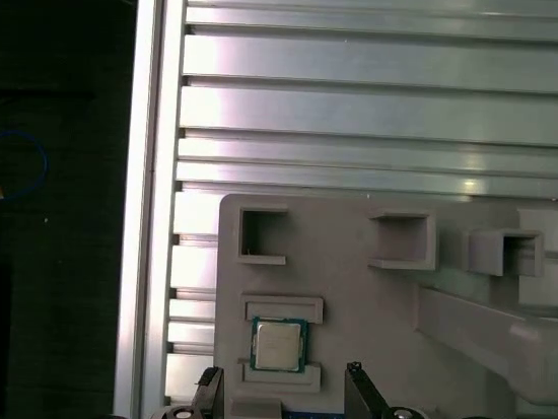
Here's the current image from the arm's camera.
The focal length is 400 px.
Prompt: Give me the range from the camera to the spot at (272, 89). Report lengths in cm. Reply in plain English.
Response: From where the picture was taken, the spot at (272, 89) is about 30.5 centimetres away.

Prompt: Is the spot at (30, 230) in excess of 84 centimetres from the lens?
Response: yes

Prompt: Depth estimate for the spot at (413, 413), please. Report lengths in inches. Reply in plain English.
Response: From the viewpoint of this photo, the spot at (413, 413) is 4.3 inches away.

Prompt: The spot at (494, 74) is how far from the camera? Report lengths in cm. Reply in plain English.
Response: Measured from the camera, the spot at (494, 74) is 30.9 centimetres away.

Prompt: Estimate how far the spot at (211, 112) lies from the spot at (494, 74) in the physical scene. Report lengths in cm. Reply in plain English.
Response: In the real scene, the spot at (494, 74) and the spot at (211, 112) are separated by 21.4 centimetres, point to point.

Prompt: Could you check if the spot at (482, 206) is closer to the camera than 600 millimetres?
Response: yes

